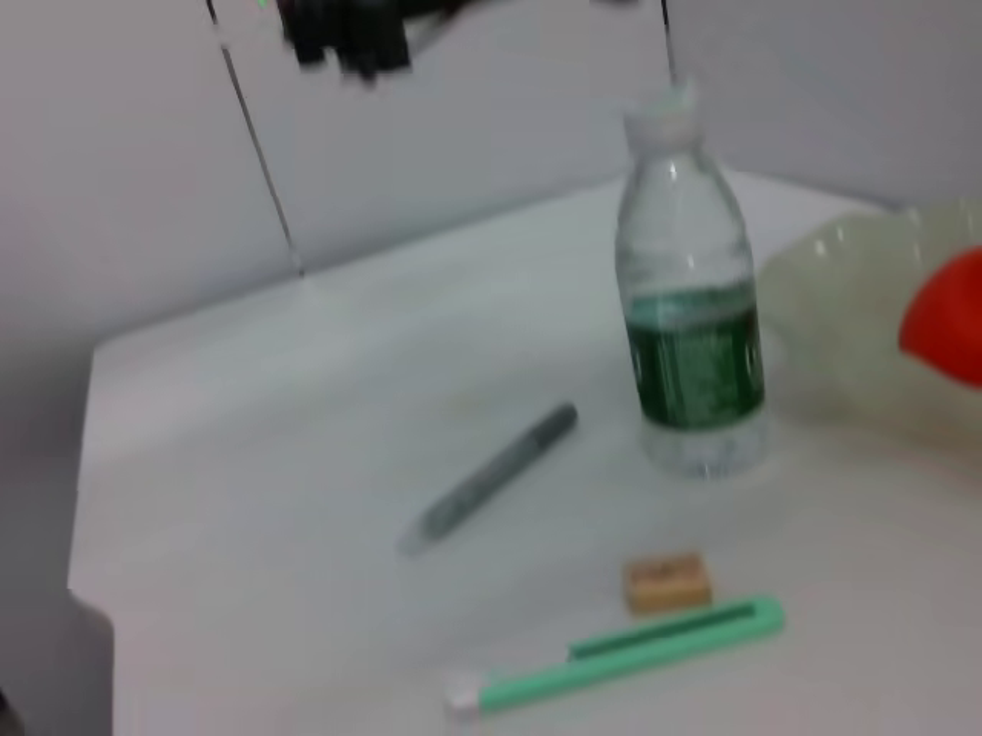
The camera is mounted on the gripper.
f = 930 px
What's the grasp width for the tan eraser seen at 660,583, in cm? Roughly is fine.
3 cm.
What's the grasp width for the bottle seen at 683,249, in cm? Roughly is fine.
6 cm.
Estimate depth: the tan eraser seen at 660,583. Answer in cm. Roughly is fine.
37 cm.
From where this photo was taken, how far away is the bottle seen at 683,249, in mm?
395 mm.
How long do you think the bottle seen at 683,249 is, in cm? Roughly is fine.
17 cm.
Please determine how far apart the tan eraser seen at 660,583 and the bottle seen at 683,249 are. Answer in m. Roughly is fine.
0.14 m.
